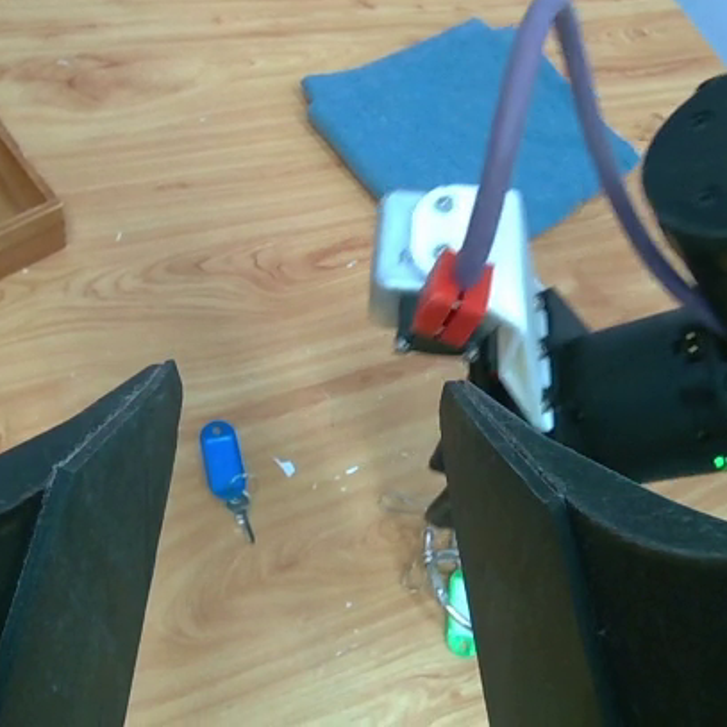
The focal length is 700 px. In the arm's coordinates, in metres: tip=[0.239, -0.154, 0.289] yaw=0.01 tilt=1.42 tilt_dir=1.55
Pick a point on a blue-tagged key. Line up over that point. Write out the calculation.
Blue-tagged key: at (224, 468)
Spot straight below the gripper: (188, 592)
Gap right in the image: about 0.013 m
Gap up in the image: about 0.068 m
Image right, in the arm's axes = (cos(yaw), sin(yaw)) = (cos(0.01), sin(0.01)) = (1.000, 0.010)
Image up, in the arm's axes = (-sin(yaw), cos(yaw)) = (-0.010, 1.000)
Move = gap right * image right + gap up * image up = 0.013 * (1.000, 0.010) + 0.068 * (-0.010, 1.000) = (0.012, 0.068) m
Goal = tip + move = (0.239, -0.154) + (0.012, 0.068) = (0.251, -0.086) m
Length of the move = sqrt(0.012^2 + 0.068^2) = 0.069 m
Lined up to begin with (within 0.02 m)? 0.069 >= 0.02, so no
